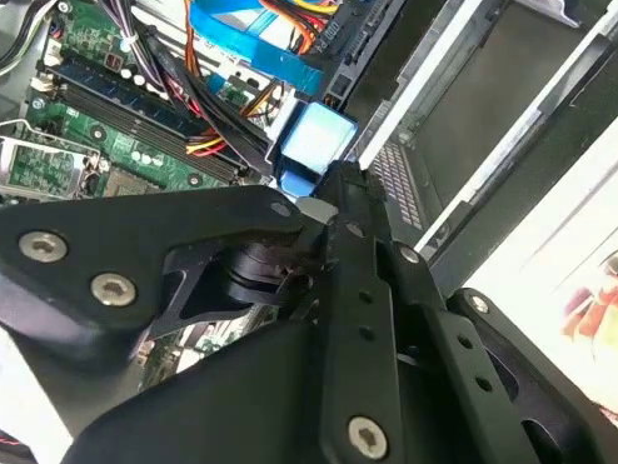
Input: Say which is nearer to the lens: the point at (581, 359) or the point at (129, 59).
Output: the point at (129, 59)
Input: Say which is nearer to the lens: the point at (257, 90) or the point at (58, 372).
Output: the point at (58, 372)
Input: how far behind the point at (370, 434), depth-wise, is the point at (462, 367)?
Output: 0.8 inches
